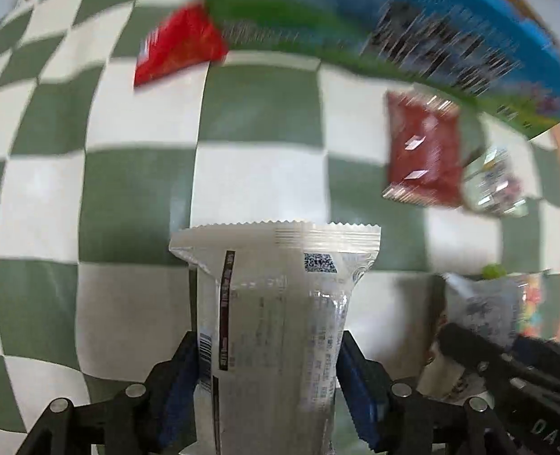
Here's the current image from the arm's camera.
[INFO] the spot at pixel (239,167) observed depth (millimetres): 158
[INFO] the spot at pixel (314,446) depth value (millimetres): 81
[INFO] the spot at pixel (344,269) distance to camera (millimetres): 97
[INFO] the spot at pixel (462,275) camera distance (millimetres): 169
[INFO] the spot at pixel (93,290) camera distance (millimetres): 133
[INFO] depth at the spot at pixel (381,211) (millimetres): 168
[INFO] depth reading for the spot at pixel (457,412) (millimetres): 59
